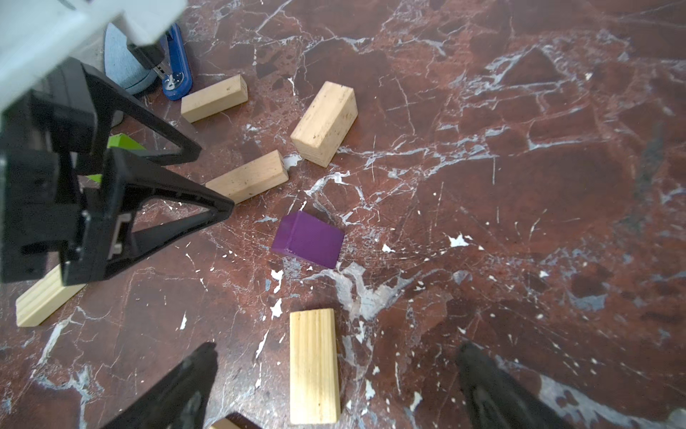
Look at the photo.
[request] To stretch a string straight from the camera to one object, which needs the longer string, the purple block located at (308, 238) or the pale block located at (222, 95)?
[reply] the pale block
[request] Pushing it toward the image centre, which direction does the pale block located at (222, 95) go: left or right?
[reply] right
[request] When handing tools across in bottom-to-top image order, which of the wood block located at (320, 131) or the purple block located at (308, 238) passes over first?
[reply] the purple block
